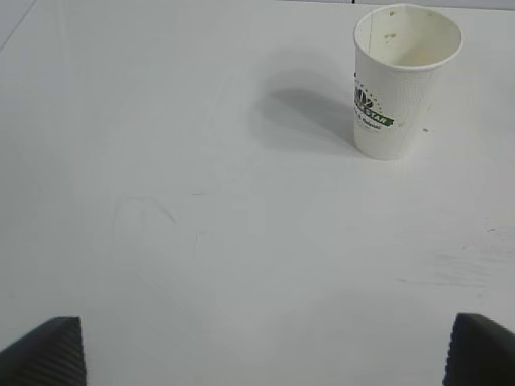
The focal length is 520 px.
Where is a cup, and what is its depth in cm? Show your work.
Pixel: (404, 42)
Opposite edges: (356, 61), (431, 97)
Span in the image = √((431 − 356)² + (97 − 61)²) = 83 px
Actual span ≈ 6.6 cm
Distance = focal length × actual span / span in the image = 520 × 6.6 / 83 = 41.3 cm
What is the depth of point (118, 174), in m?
0.477
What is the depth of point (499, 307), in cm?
38.8
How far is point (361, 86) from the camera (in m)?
0.423
